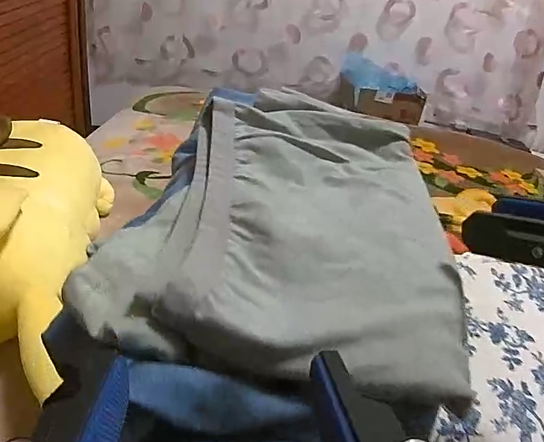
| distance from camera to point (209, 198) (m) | 0.210 |
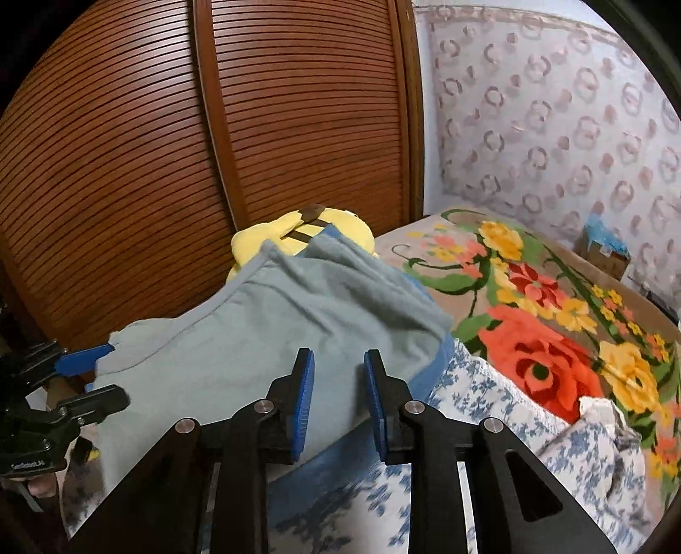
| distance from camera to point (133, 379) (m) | 0.110 |
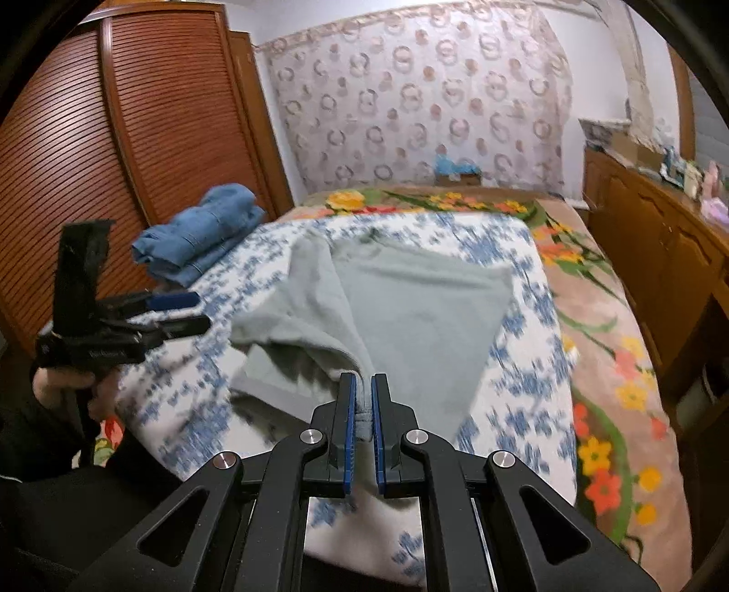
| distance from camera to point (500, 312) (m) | 0.245 |
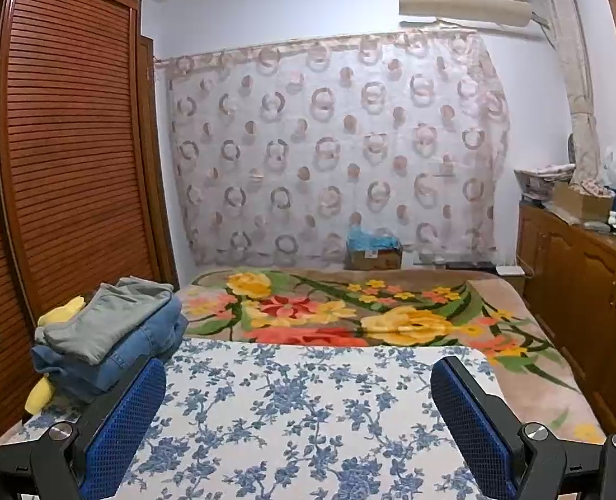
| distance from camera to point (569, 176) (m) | 1.554 |
